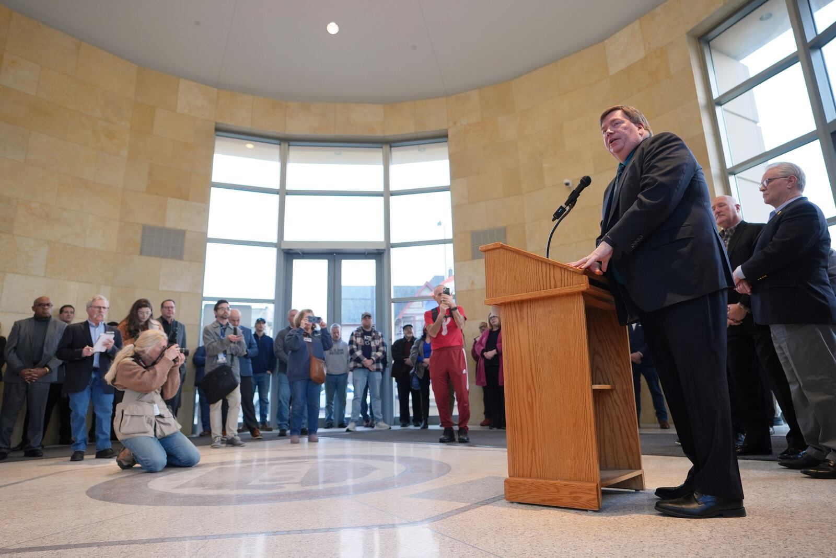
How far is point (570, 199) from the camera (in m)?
2.260
